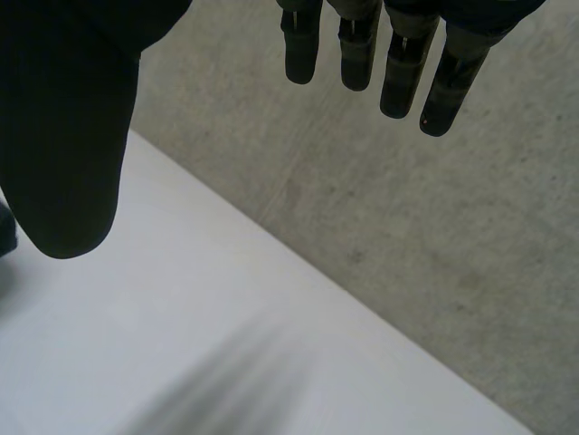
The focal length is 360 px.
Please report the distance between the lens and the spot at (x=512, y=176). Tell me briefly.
Roughly 57.9 cm from the viewpoint.
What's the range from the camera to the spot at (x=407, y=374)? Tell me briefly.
Roughly 59.2 cm.
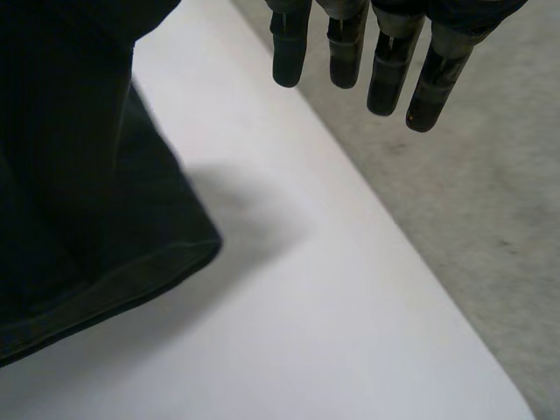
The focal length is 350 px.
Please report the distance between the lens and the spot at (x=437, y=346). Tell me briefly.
Roughly 44.5 cm from the viewpoint.
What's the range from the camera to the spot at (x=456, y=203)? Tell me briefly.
Roughly 50.9 cm.
